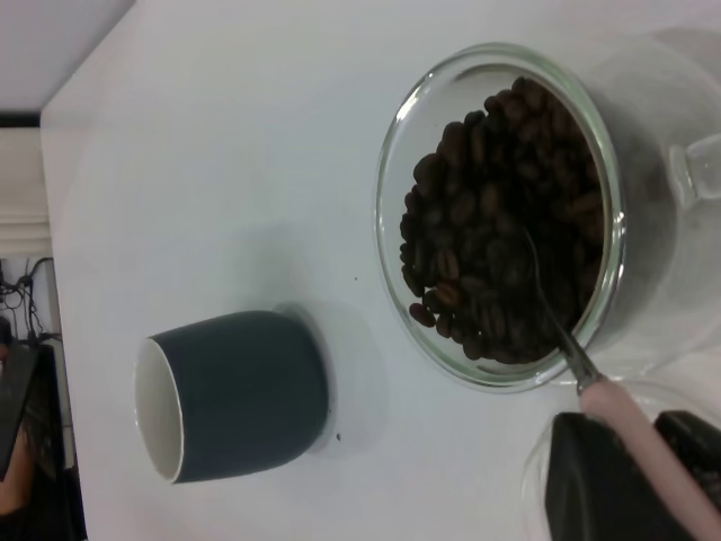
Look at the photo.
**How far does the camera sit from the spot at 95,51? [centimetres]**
68.4 centimetres

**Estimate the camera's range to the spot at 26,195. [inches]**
35.6 inches

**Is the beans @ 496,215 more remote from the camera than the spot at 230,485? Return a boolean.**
False

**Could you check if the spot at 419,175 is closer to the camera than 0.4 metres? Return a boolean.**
True

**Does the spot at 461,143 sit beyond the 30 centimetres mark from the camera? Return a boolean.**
False

